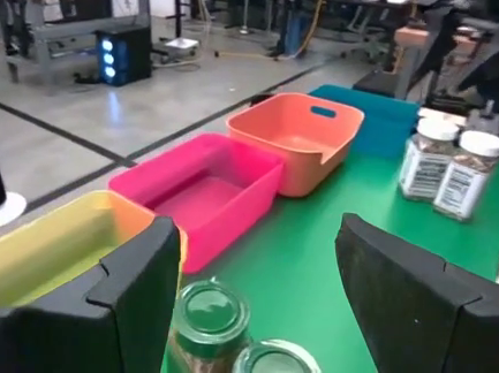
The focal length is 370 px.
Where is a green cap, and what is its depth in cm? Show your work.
Pixel: (273, 356)
Endpoints: (239, 356), (310, 356)
Size in pixels = 310 − 239 = 71 px
Physical size ≈ 3.7 cm
Depth = focal length × physical size ÷ size in pixels = 370 × 3.7 ÷ 71 = 19.3 cm
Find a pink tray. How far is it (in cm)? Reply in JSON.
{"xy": [208, 183], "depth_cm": 52.6}
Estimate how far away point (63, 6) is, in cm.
334.9
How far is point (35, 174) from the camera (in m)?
2.158
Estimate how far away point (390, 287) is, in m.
0.077
